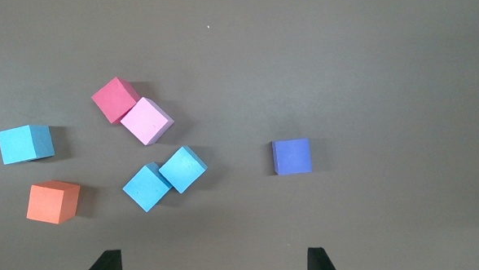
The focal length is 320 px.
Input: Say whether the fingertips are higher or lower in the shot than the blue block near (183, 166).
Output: In the shot, the fingertips appear lower than the blue block near (183, 166).
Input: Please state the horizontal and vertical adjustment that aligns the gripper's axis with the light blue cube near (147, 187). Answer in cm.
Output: The alignment correction needed for the light blue cube near (147, 187) in the gripper's frame is 14.1 cm to the left and 7.1 cm down.
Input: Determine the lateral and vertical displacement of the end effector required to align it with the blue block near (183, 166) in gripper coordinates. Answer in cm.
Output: In the end effector's frame, pointing the fingers straight at the blue block near (183, 166) calls for a shift of 7.7 cm to the left and 3.4 cm down.
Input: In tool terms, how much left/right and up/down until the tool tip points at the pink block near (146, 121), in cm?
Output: That's 14.3 cm to the left and 4.6 cm up.
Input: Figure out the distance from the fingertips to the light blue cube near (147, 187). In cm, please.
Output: I'd put it at 42.1 cm.
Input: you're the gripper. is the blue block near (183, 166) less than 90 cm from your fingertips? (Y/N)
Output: Y
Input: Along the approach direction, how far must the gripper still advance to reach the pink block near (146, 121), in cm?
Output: It's 40.1 cm.
